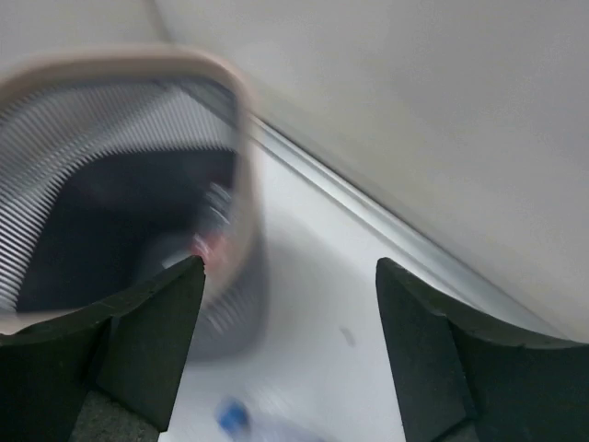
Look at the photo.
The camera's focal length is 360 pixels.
### Tell me the distance from the viewpoint to the bottle at x=264, y=428. Give it in cm. Roughly is fine. Write numbers in words.
Forty-four centimetres.

### What's the horizontal offset of the bottle at x=264, y=428 from the tool tip in this view in cm? Roughly is fine. Write numbers in words.
Four centimetres to the left.

